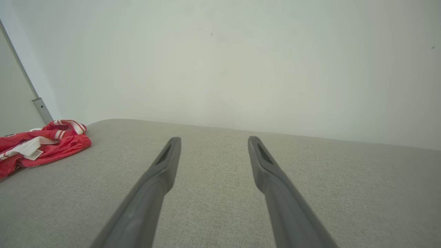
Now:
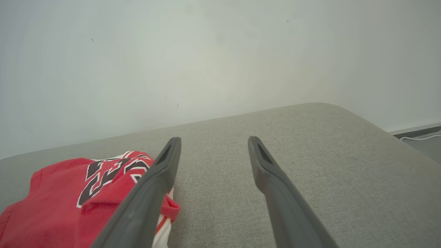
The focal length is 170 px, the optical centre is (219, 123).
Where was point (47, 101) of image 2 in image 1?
[157, 81]
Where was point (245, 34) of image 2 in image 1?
[371, 56]
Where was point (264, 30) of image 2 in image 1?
[396, 55]
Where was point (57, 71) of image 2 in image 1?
[173, 58]
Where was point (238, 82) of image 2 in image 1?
[343, 105]
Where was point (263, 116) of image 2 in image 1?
[378, 154]
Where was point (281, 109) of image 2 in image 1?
[401, 152]
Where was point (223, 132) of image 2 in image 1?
[330, 160]
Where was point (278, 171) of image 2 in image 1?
on the gripper
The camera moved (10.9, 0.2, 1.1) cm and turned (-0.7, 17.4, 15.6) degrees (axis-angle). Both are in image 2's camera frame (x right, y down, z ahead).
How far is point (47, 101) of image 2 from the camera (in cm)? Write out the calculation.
Match in image 1: (157, 81)
Lens distortion: too large to triangulate
Estimated depth ≈ 53.5 cm
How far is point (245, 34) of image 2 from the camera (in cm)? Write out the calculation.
Match in image 1: (371, 56)
Lens distortion: too large to triangulate
Estimated depth ≈ 48.1 cm
